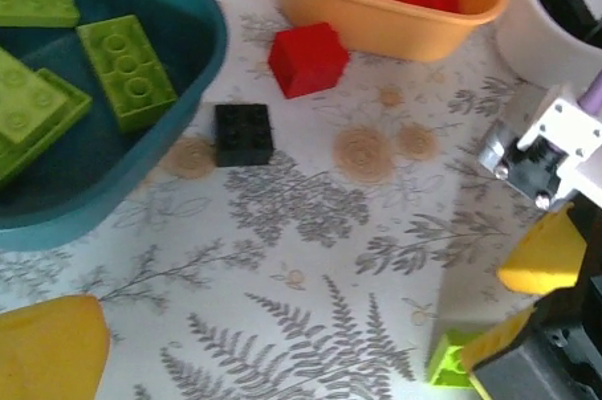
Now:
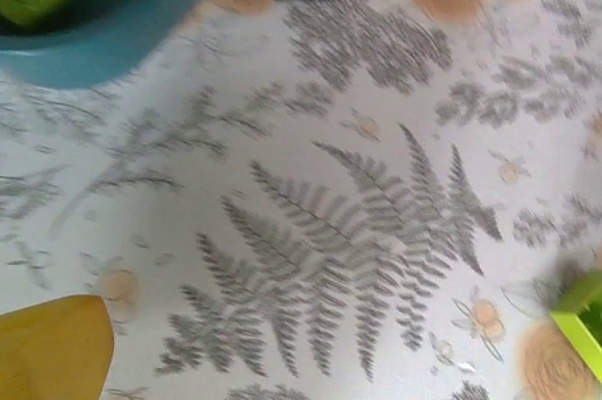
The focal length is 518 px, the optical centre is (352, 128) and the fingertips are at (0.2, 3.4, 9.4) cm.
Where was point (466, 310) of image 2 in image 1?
out of view
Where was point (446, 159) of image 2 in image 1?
[363, 306]
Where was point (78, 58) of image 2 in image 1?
[45, 230]
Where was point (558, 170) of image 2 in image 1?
[463, 312]
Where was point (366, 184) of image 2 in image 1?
[292, 332]
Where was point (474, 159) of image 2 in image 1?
[388, 305]
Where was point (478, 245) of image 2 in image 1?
[393, 387]
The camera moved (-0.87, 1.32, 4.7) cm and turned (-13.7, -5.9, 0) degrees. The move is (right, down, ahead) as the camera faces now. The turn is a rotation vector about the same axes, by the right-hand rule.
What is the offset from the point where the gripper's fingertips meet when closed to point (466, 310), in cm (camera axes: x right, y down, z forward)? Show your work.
Same point in image 1: out of view, so can't triangulate
Estimated depth ≈ 22.9 cm
Right of the camera = (x − centre x) × depth / focal length = (466 − 352) × 22.9 / 518 = 5.0 cm
Down from the camera = (y − centre y) × depth / focal length = (310 − 128) × 22.9 / 518 = 8.0 cm
From the fingertips = (right, down, depth) − fingertips = (5.0, 8.0, 22.9) − (0.2, 3.4, 9.4) = (4.8, 4.6, 13.5) cm
Between the fingers? no
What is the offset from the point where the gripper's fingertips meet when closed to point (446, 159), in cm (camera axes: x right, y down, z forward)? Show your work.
Same point in image 1: (363, 306)
Lens distortion: small
With the camera's turn undone = (363, 306) rotated by (13.7, 5.9, 0) degrees = (415, 176)
Parallax in x = 415 − 446 = -31 px
Pixels from centre = 415 − 352 = 63 px
Depth = (focal length × move right − pixels from centre × move ahead) / parallax = (518 × (-0.87) − 63 × 4.7) / (-31) = (-450.66 − 296.1) / (-31) = -746.76 / (-31) = 24.1 cm
Right of the camera = (x − centre x) × depth / focal length = (446 − 352) × 24.1 / 518 = 4.4 cm
Down from the camera = (y − centre y) × depth / focal length = (159 − 128) × 24.1 / 518 = 1.4 cm
From the fingertips = (right, down, depth) − fingertips = (4.4, 1.4, 24.1) − (0.2, 3.4, 9.4) = (4.2, -2.0, 14.7) cm
Between the fingers? no
